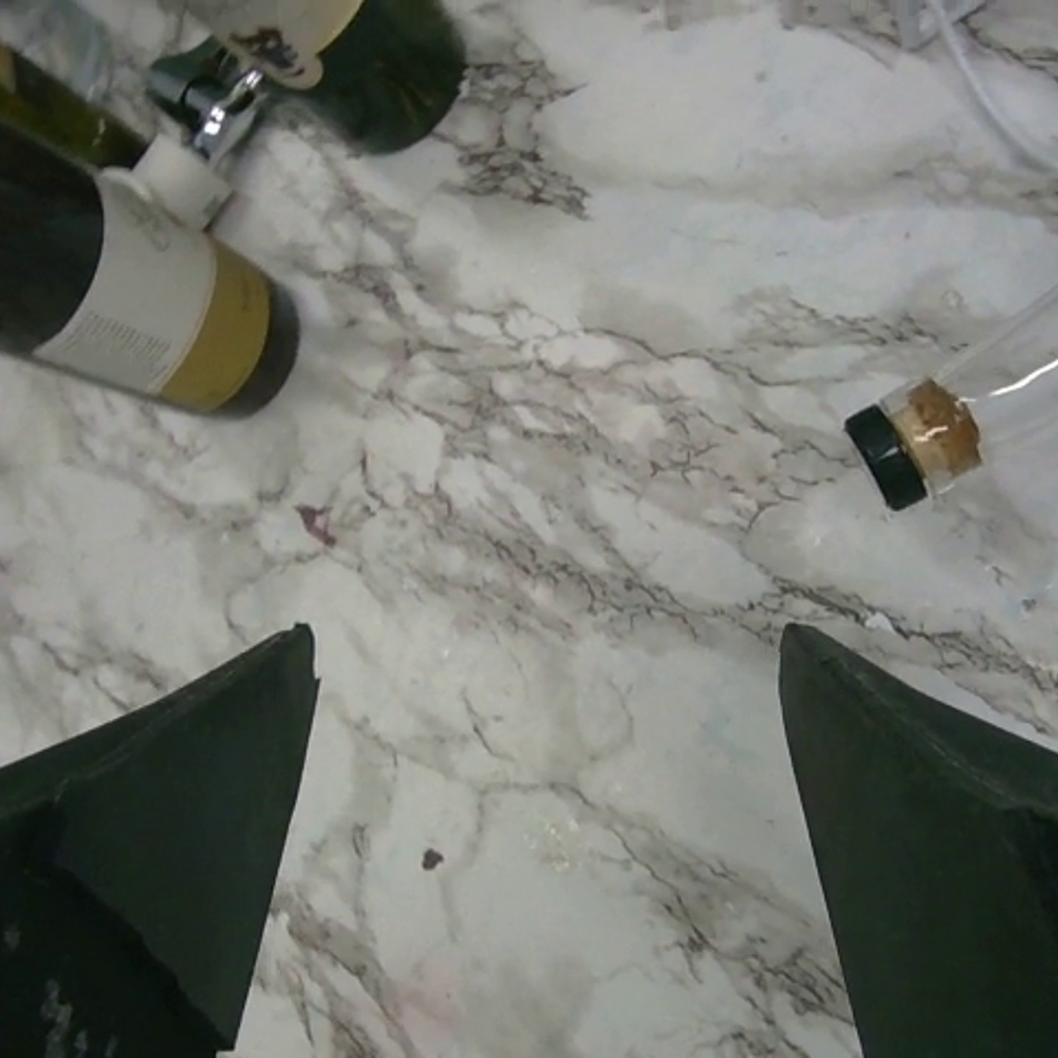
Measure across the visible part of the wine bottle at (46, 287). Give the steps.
Actual span ~ 6.9 cm
Endpoints: (16, 356), (97, 175)
Span in the image = sqrt((97 - 16)**2 + (356 - 175)**2) = 198 px
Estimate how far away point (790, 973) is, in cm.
27.6
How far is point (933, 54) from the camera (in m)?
0.298
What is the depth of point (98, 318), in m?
0.300
